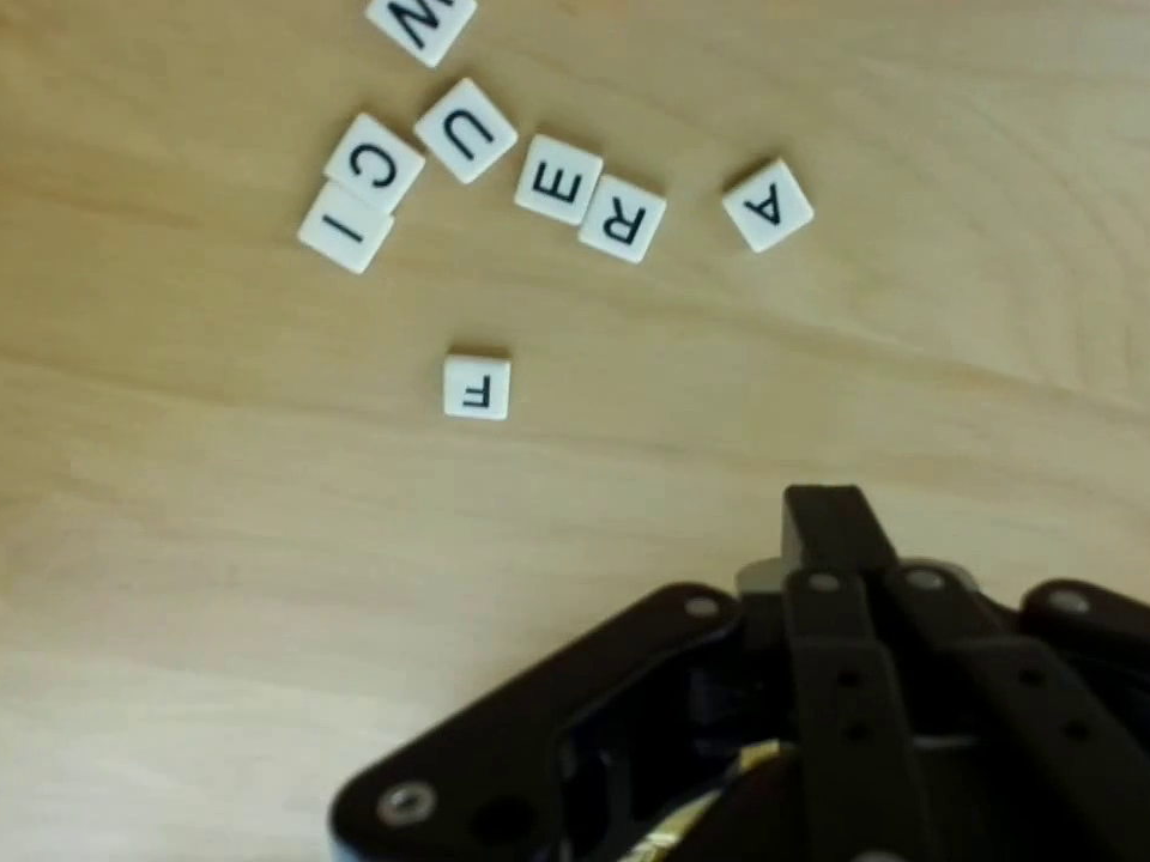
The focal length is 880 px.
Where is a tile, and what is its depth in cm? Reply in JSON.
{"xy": [768, 204], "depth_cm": 23.1}
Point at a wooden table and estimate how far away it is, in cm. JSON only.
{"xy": [1036, 360], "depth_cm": 26.6}
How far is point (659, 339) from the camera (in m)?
0.255
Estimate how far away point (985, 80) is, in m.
0.220
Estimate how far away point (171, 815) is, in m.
0.366
